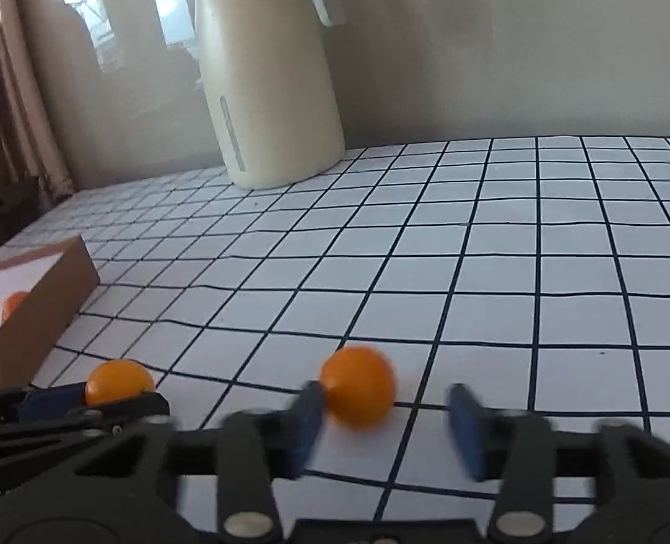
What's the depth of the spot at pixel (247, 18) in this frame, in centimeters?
About 38.2 cm from the camera.
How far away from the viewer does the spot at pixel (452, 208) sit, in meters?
0.329 m or so.
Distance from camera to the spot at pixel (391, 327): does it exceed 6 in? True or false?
true
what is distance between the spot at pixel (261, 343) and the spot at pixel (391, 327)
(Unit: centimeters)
Around 7.0 cm.
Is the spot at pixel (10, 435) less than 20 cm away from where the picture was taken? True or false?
true
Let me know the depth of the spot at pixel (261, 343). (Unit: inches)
Around 9.7 in.
